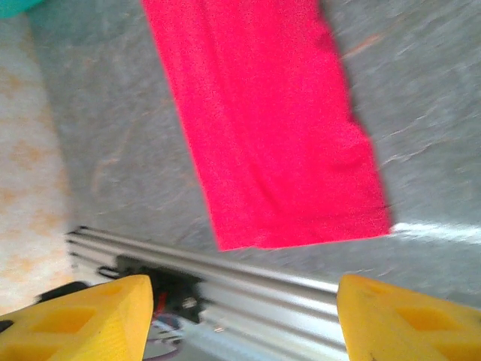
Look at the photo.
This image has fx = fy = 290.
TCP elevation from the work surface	0.17 meters.
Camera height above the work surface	0.23 meters.
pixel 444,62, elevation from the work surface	0.00 meters.
